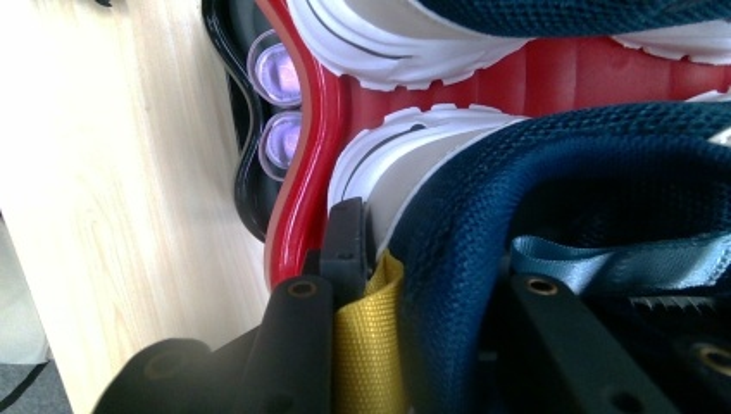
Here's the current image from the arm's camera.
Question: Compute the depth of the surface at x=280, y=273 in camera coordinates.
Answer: About 16.6 cm.

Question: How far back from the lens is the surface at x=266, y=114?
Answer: The surface at x=266, y=114 sits about 33.6 cm away.

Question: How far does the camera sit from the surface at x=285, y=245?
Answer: Looks like 16.5 cm.

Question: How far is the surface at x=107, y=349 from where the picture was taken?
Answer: It's about 42.9 cm away.

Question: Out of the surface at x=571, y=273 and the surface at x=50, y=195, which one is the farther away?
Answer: I'd go with the surface at x=50, y=195.

